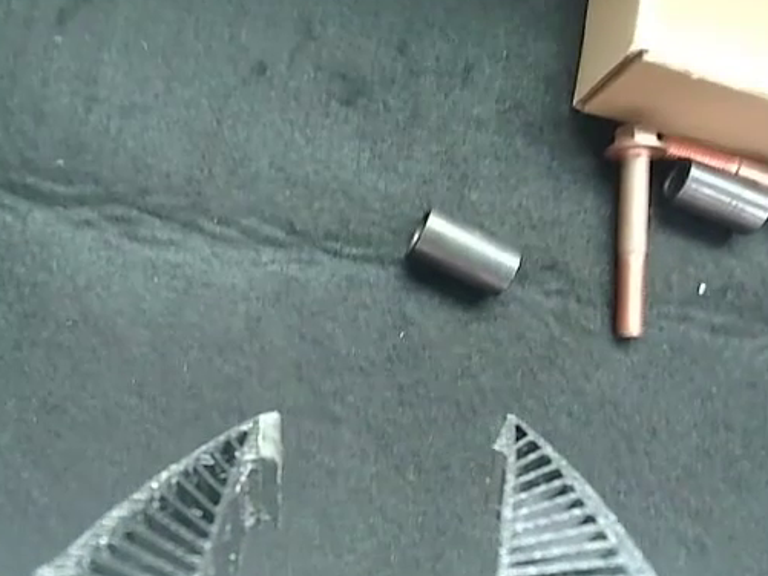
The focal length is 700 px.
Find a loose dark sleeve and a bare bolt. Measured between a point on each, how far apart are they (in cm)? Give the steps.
Loose dark sleeve: pixel (463, 250), depth: about 22.1 cm
Bare bolt: pixel (632, 222), depth: about 24.0 cm
Offset in the image plane: about 6.2 cm
Depth offset = 24.0 - 22.1 = 1.9 cm
Straight-line distance = sqrt(offset in the image plane^2 + depth offset^2) = sqrt(6.2^2 + 1.9^2) = 6.5 cm
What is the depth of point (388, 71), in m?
0.240
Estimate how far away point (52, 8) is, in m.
0.223
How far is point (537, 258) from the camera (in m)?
0.240
